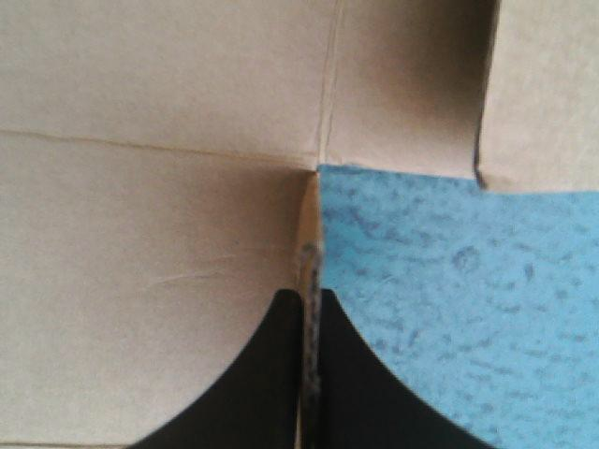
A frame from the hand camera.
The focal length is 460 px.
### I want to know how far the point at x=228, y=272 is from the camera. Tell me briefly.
Estimated at 15.2 centimeters.

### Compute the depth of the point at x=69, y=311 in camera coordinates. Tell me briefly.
I'd estimate 14.6 centimeters.

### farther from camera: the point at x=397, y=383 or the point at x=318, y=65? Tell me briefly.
The point at x=318, y=65, I'd say.

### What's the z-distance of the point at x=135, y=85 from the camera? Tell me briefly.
The depth is 14.0 centimeters.

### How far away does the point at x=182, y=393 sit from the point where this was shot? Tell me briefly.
15.5 centimeters or so.

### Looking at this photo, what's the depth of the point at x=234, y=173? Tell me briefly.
The camera is 14.7 centimeters from the point at x=234, y=173.

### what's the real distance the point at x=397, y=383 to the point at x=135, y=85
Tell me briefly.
About 11.1 centimeters apart.

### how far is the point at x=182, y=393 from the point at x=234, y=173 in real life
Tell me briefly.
That's roughly 7.5 centimeters.

